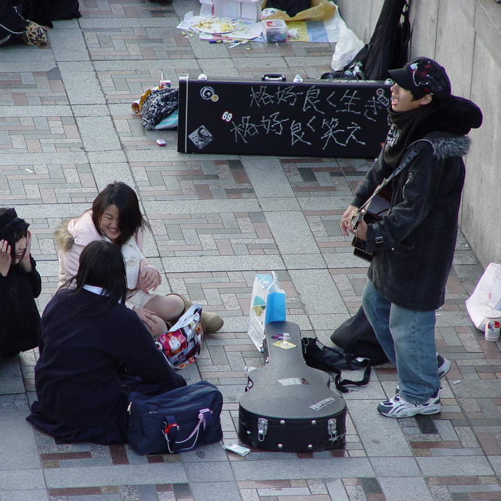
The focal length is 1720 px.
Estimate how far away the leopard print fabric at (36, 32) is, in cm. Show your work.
Edge pixels: (20, 34), (46, 34)
Actual size ≈ 28.6 cm
Size in pixels = 46 - 20 = 26 px
Distance from the camera = focal length × actual size / size in pixels = 1720 × 28.6 / 26 = 1892.0 cm
